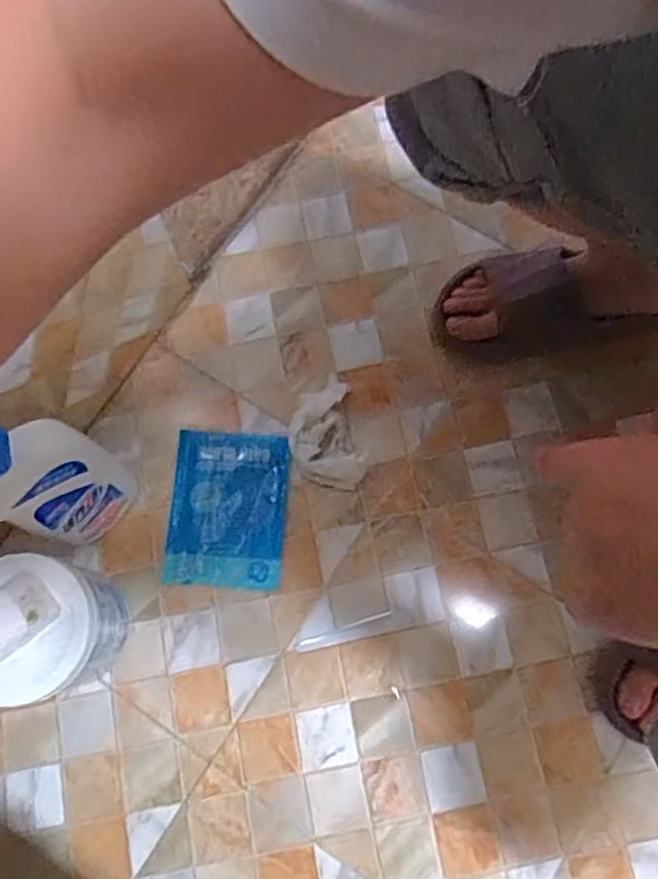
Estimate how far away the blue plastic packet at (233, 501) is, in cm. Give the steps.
Edge pixels: (225, 432), (225, 588)
Real size ≈ 15.3 cm
Size in pixels = 588 − 432 = 156 px
Focal length ≈ 670 px
Depth = focal length × real size ÷ size in pixels = 670 × 15.3 ÷ 156 = 65.7 cm
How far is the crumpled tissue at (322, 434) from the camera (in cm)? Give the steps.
Edge pixels: (330, 378), (354, 489)
Real size ≈ 11.3 cm
Size in pixels = √((354 − 330)² + (489 − 378)²) = 114 px
Depth = focal length × real size ÷ size in pixels = 670 × 11.3 ÷ 114 = 66.4 cm
